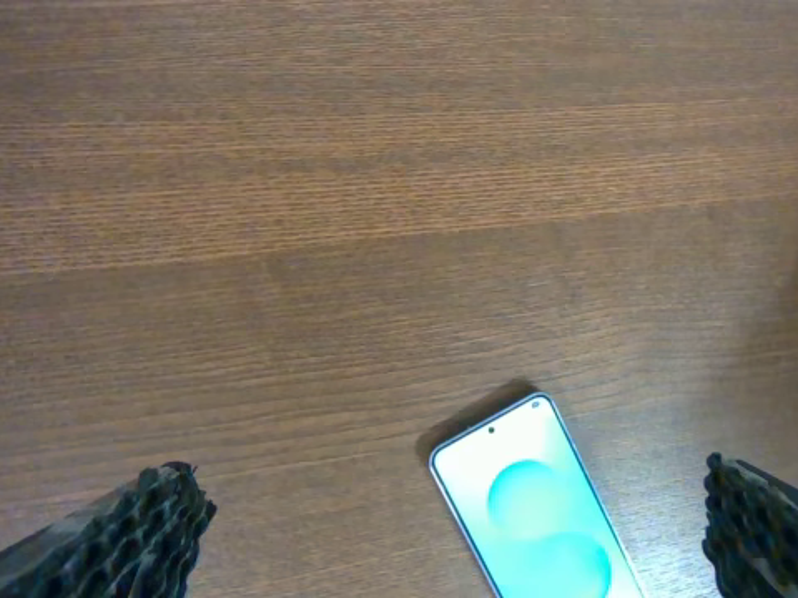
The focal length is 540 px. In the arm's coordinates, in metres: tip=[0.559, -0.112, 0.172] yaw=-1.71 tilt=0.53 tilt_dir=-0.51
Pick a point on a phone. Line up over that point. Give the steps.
Phone: pixel (509, 467)
Spot straight below the gripper: (382, 380)
Error right in the image ≈ 0.063 m
Error up in the image ≈ -0.044 m
Image right, in the arm's axes = (cos(yaw), sin(yaw)) = (cos(-1.71), sin(-1.71)) = (-0.139, -0.990)
Image up, in the arm's axes = (-sin(yaw), cos(yaw)) = (0.990, -0.139)
Move = error right × image right + error up × image up = 0.063 × (-0.139, -0.990) + (-0.044) × (0.990, -0.139) = (-0.052, -0.056) m
Goal = tip + move = (0.559, -0.112) + (-0.052, -0.056) = (0.507, -0.168) m
Distance to move = √((-0.052)² + (-0.056)²) = 0.076 m
Lined up before moving (within 0.02 m)? 0.076 ≥ 0.02, so no
